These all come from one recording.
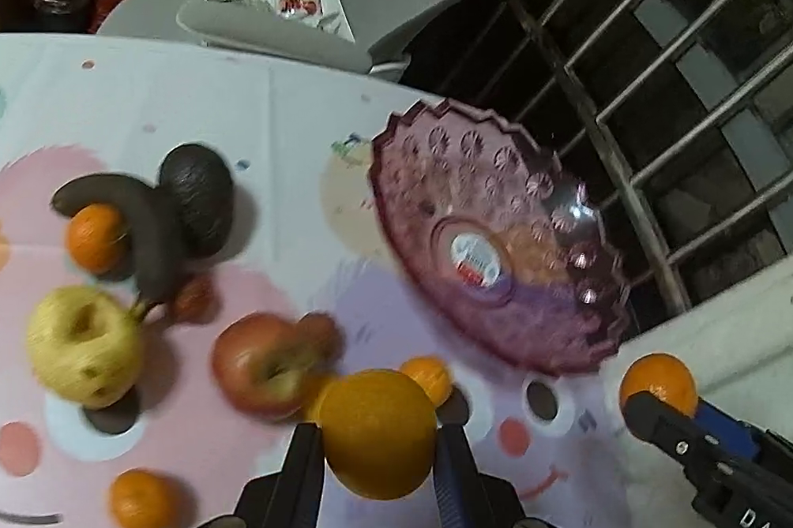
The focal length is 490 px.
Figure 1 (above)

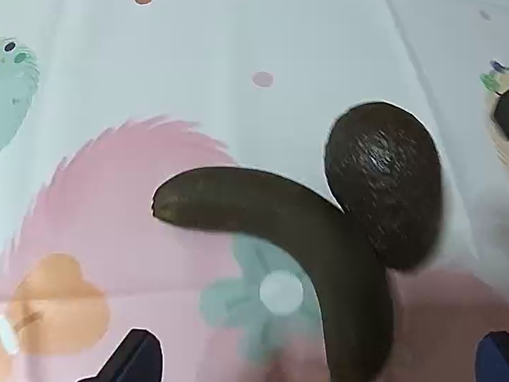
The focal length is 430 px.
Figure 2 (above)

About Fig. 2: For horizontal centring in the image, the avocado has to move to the left.
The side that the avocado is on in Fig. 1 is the left.
